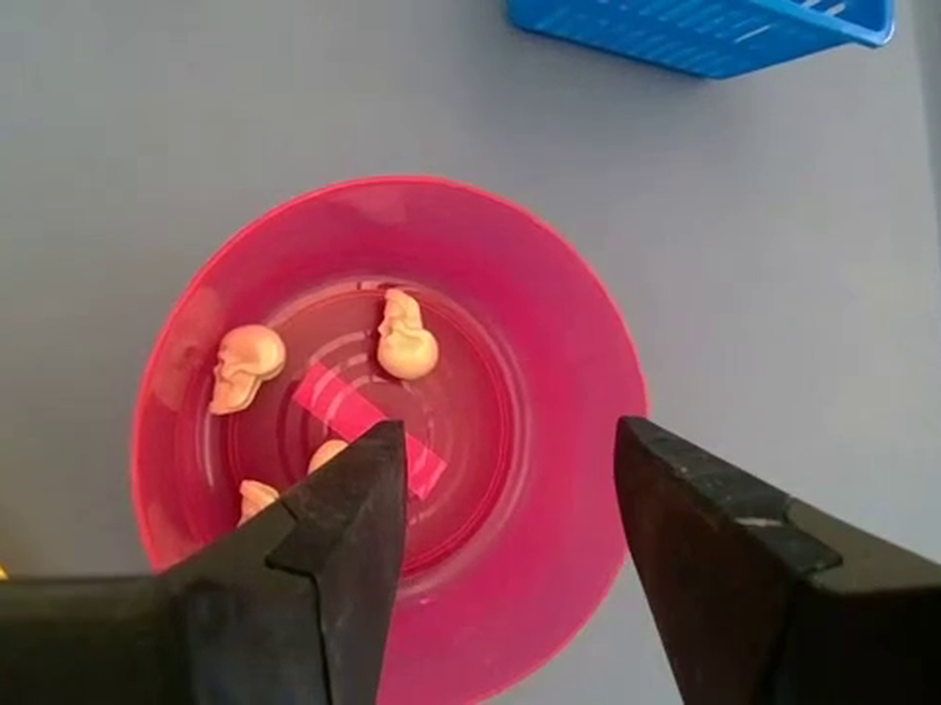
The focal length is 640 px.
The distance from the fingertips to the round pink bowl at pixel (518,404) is 83mm.
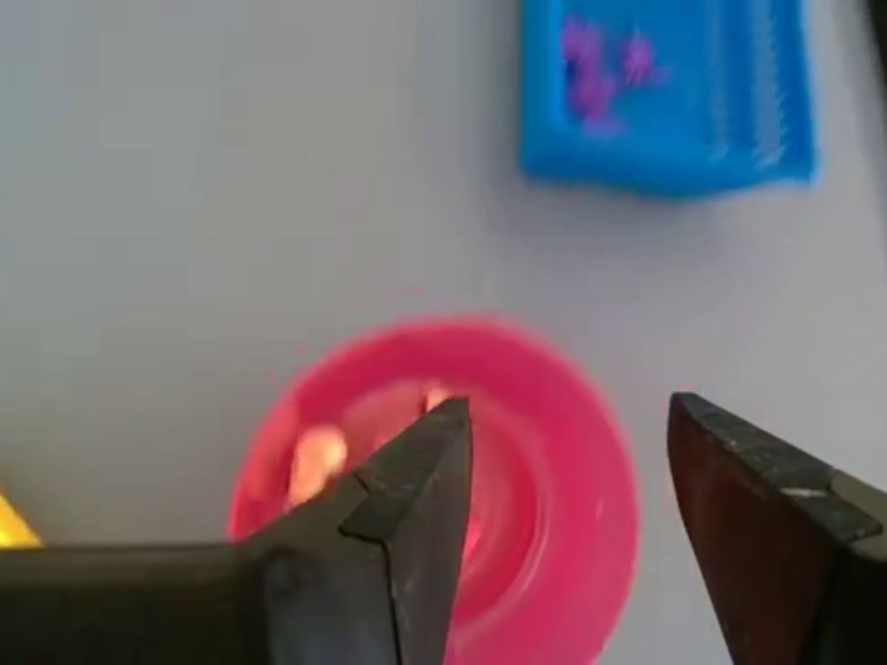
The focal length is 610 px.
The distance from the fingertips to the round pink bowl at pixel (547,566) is 123mm.
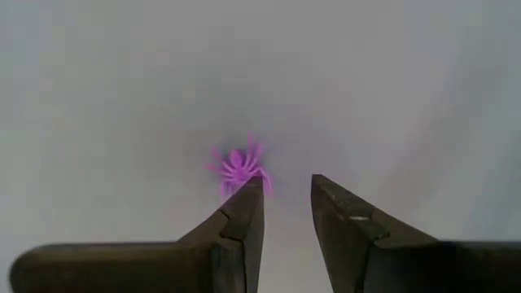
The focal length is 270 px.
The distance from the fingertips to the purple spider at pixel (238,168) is 28mm.
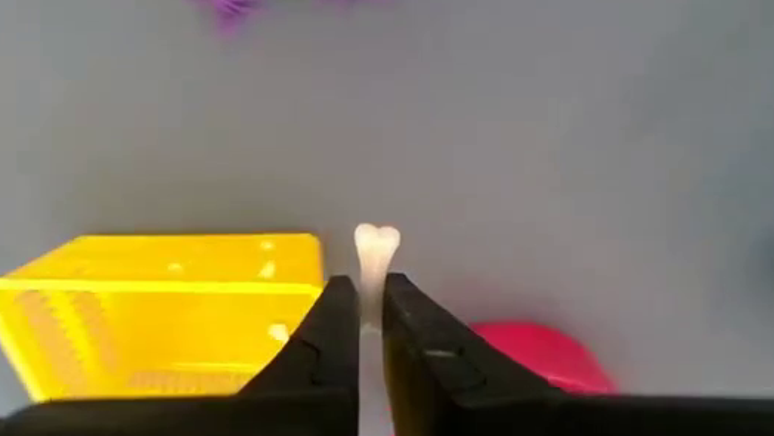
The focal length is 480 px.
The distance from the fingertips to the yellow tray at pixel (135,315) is 201mm.
